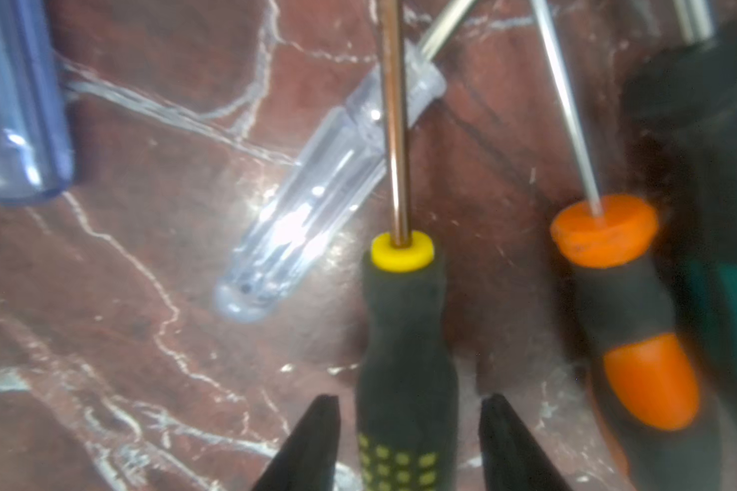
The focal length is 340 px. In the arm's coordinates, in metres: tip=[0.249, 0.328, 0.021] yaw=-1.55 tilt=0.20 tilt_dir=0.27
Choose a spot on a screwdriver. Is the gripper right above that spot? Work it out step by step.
Screwdriver: at (656, 416)
Where the gripper would land: (410, 412)
Gap right in the picture: about 0.054 m
Gap up in the picture: about 0.017 m
Picture right, in the arm's axes = (cos(yaw), sin(yaw)) = (cos(-1.55), sin(-1.55)) = (0.021, -1.000)
Picture up, in the arm's axes = (-sin(yaw), cos(yaw)) = (1.000, 0.021)
Move = gap right * picture right + gap up * picture up = 0.054 * (0.021, -1.000) + 0.017 * (1.000, 0.021) = (0.018, -0.054) m
Target = tip + move = (0.249, 0.328) + (0.018, -0.054) = (0.267, 0.274) m
Length of the move = sqrt(0.018^2 + (-0.054)^2) = 0.057 m
Lined up (within 0.02 m)? 0.057 >= 0.02, so no
